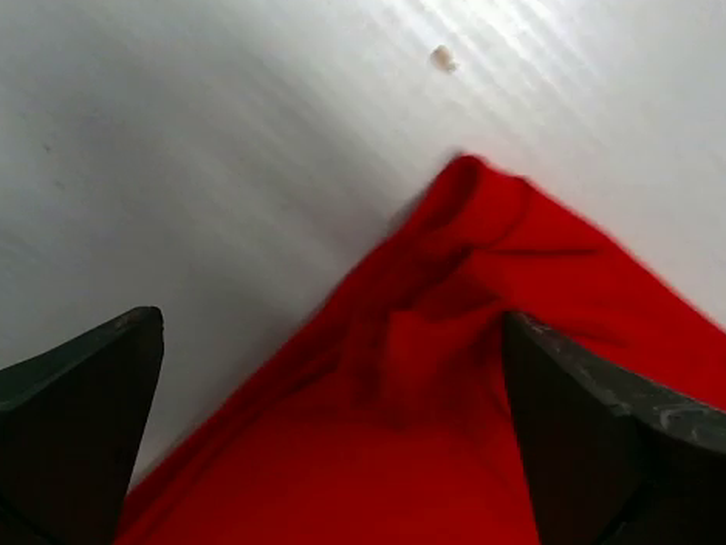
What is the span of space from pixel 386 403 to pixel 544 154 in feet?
0.267

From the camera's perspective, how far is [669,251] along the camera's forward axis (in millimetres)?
177

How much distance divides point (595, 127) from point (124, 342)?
4.96 inches

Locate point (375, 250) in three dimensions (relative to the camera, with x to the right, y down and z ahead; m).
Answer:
(0.003, -0.006, 0.163)

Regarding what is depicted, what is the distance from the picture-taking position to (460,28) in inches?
5.59

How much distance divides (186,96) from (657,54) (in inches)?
4.58

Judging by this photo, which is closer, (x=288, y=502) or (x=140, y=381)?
(x=140, y=381)

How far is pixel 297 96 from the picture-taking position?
14.4 centimetres

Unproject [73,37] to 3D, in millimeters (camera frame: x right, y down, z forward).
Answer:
(-65, -52, 132)

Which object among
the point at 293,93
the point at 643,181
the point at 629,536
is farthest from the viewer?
the point at 643,181

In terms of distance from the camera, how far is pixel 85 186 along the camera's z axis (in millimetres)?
146

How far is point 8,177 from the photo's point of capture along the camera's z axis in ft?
0.469

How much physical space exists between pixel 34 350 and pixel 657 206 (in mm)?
176

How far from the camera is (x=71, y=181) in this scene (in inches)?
5.72

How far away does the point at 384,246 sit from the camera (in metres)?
0.162

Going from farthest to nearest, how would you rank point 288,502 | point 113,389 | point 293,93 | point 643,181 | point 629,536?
point 288,502, point 643,181, point 293,93, point 113,389, point 629,536

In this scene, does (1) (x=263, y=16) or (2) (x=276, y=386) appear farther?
(2) (x=276, y=386)

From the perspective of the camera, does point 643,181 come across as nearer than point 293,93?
No

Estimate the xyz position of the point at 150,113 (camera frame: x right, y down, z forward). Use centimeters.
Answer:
(-5.0, -3.7, 14.1)

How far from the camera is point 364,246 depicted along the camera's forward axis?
0.163 meters

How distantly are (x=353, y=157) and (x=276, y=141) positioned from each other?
0.020 metres

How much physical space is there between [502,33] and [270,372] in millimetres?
109

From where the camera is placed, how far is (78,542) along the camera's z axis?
106 mm
